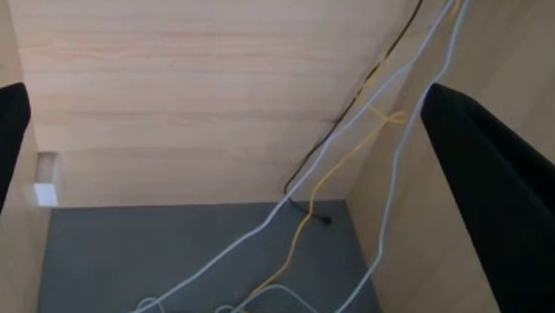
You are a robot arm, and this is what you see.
1. Estimate how far from the lens the spot at pixel (457, 75) is. Answer in inches. Digits only.
35.6
2. Which is nearer to us in this shot, the spot at pixel (328, 137) or the spot at pixel (283, 49)?
spot at pixel (283, 49)
3. What is the Euclidean distance between the spot at pixel (457, 75) and the spot at pixel (204, 187), in inches? Digits only.
22.7
4. What's the z-distance of the spot at pixel (450, 16) from the camera, in inches? Digits only.
35.2
5. Between the spot at pixel (392, 69) and the spot at pixel (204, 187), what's closest to the camera?
spot at pixel (392, 69)
6. Range to the spot at pixel (289, 112), in inches? Digits only.
41.3
